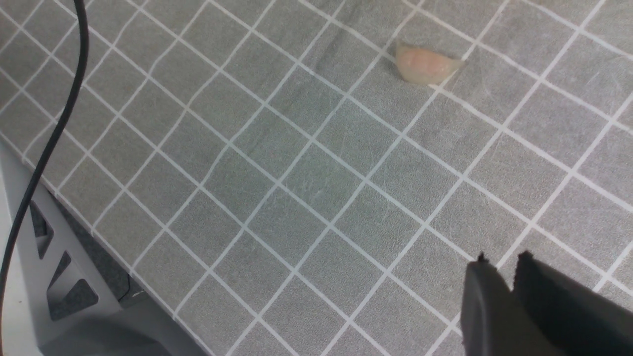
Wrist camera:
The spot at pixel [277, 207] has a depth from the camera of 0.310 m.
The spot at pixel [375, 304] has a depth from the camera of 0.282 m.
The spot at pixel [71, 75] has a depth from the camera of 0.380 m.
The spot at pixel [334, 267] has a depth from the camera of 0.292 m.
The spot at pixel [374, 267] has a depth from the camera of 0.286 m.
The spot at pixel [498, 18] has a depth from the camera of 0.300 m.
